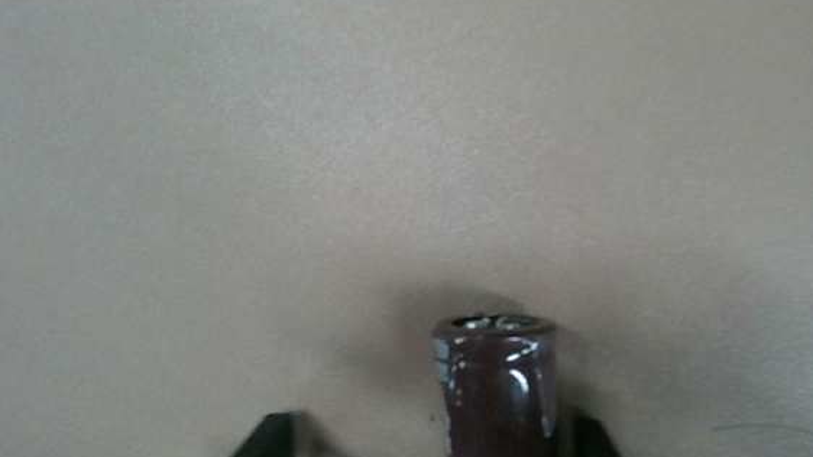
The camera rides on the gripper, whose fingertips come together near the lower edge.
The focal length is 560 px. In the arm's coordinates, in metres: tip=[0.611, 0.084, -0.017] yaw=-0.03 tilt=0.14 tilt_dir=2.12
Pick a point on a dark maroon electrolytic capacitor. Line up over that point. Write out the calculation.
Dark maroon electrolytic capacitor: pixel (499, 454)
Where the gripper would land: (432, 453)
Offset right in the picture ≈ 0.022 m
Offset up in the picture ≈ 0.014 m
Picture right, in the arm's axes = (cos(yaw), sin(yaw)) = (cos(-0.03), sin(-0.03)) = (1.000, -0.030)
Picture up, in the arm's axes = (-sin(yaw), cos(yaw)) = (0.030, 1.000)
Move = offset right × picture right + offset up × picture up = 0.022 × (1.000, -0.030) + 0.014 × (0.030, 1.000) = (0.022, 0.013) m
Target = tip + move = (0.611, 0.084) + (0.022, 0.013) = (0.633, 0.097) m
Distance to move = √(0.022² + 0.013²) = 0.026 m
Lined up before moving (within 0.02 m)? 0.026 ≥ 0.02, so no
